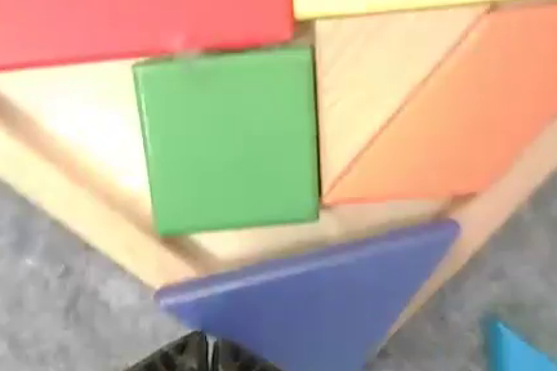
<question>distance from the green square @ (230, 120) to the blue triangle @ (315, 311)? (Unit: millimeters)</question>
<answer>Around 44 millimeters</answer>
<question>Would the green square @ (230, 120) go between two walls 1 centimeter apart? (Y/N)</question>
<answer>N</answer>
